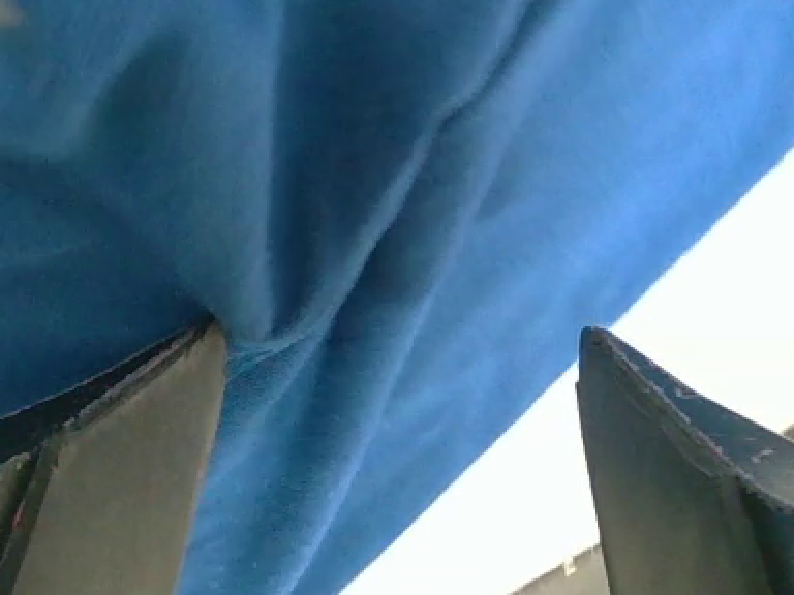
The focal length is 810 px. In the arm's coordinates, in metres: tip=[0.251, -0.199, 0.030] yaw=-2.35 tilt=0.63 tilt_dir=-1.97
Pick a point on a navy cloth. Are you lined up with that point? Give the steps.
Navy cloth: at (404, 44)
Where the gripper would land if lowered straight down: (352, 293)
Offset right in the picture ≈ 0.012 m
Offset up in the picture ≈ 0.049 m
Picture right, in the arm's axes = (cos(yaw), sin(yaw)) = (cos(-2.35), sin(-2.35)) = (-0.703, -0.711)
Picture up, in the arm's axes = (-sin(yaw), cos(yaw)) = (0.711, -0.703)
Move = offset right × picture right + offset up × picture up = 0.012 × (-0.703, -0.711) + 0.049 × (0.711, -0.703) = (0.026, -0.043) m
Goal = tip + move = (0.251, -0.199) + (0.026, -0.043) = (0.277, -0.242) m
Length of the move = √(0.026² + (-0.043)²) = 0.050 m
Lined up (within 0.02 m)? 0.050 ≥ 0.02, so no
